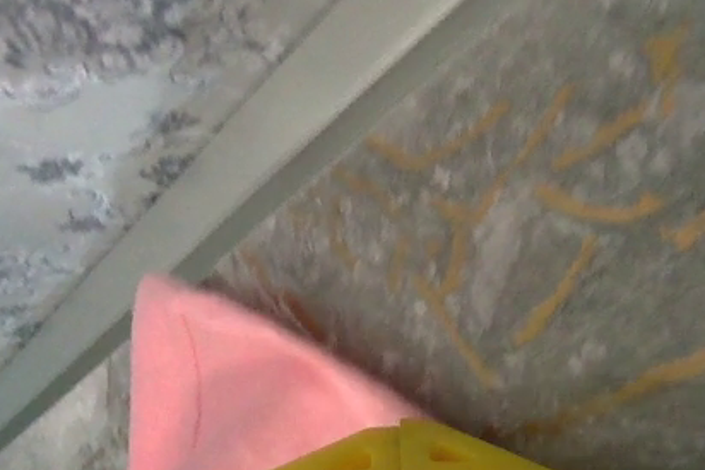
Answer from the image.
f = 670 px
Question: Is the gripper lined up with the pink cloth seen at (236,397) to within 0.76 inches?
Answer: no

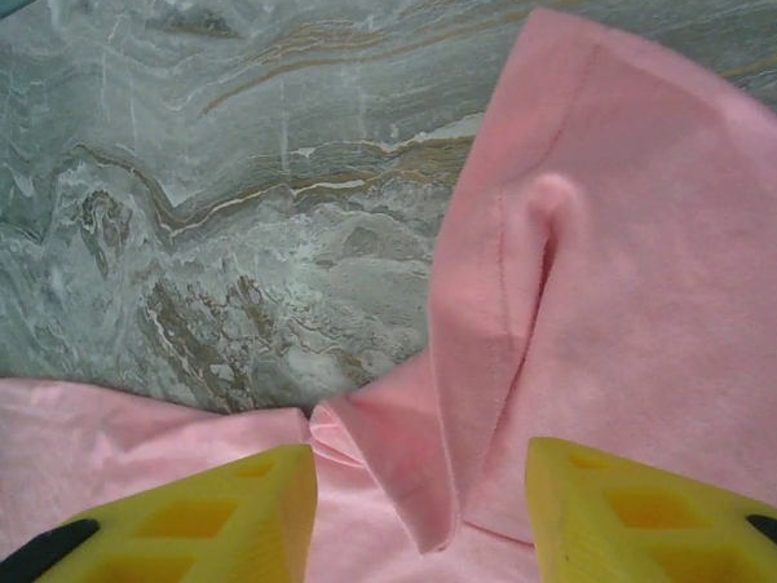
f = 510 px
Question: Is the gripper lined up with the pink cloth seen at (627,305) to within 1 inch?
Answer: no

